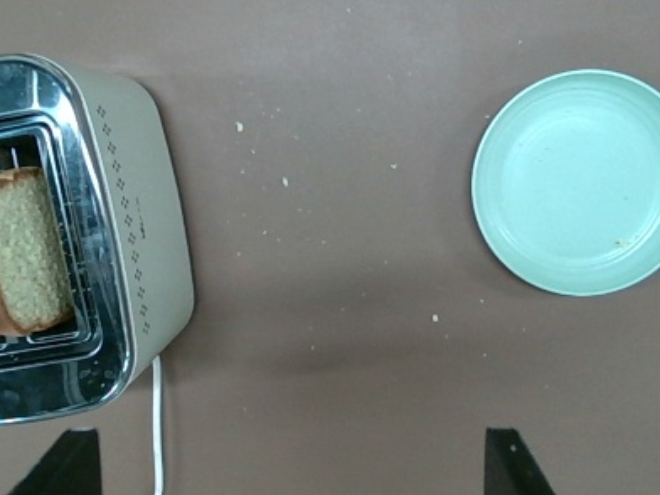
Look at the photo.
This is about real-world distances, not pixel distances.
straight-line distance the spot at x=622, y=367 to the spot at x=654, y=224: 13.8 cm
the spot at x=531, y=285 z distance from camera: 60.6 cm
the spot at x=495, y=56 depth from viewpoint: 57.2 cm
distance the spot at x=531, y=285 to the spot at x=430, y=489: 22.1 cm
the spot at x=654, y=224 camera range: 58.1 cm
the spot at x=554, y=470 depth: 63.7 cm
